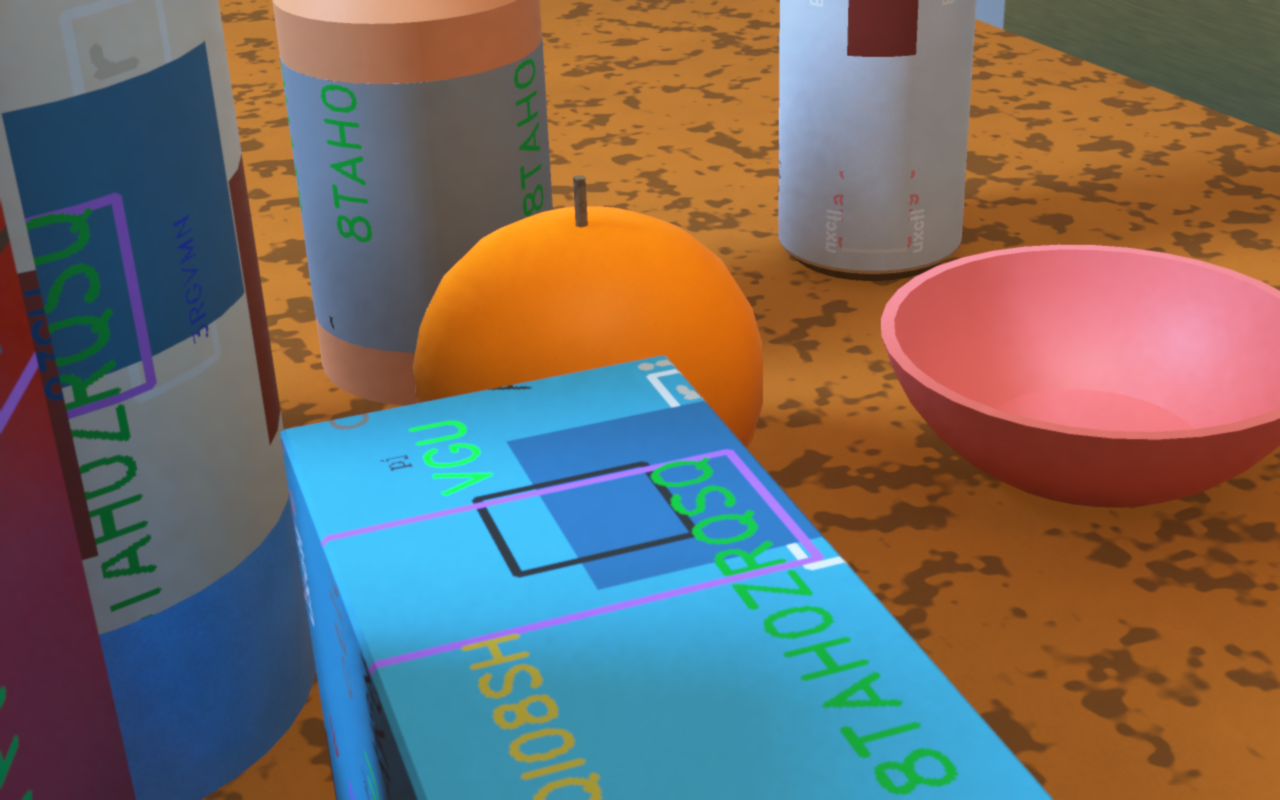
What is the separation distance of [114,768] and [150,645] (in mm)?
70

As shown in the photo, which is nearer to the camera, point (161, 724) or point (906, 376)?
point (161, 724)

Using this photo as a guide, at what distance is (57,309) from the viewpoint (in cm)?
24.4

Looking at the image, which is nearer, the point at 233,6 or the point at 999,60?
the point at 999,60

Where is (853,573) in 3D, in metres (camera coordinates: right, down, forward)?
(0.027, 0.022, 0.212)

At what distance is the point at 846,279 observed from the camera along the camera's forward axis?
1.565 ft

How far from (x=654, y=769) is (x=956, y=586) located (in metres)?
0.17

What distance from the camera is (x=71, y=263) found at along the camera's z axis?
243mm

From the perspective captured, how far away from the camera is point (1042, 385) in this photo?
16.01 inches

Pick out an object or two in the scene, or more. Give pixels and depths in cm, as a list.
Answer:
- bowl (1092, 369): 40.8 cm

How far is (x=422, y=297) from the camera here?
0.40m

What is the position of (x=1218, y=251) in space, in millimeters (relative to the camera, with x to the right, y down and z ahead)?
(167, -43, 486)

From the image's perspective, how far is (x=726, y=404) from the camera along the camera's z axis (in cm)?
33.3

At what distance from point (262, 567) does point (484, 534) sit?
8.3 centimetres

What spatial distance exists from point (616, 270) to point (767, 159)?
0.815 ft

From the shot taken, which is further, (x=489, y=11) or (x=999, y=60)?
(x=999, y=60)

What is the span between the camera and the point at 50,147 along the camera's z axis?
23.5 cm

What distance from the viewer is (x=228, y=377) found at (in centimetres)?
27.4
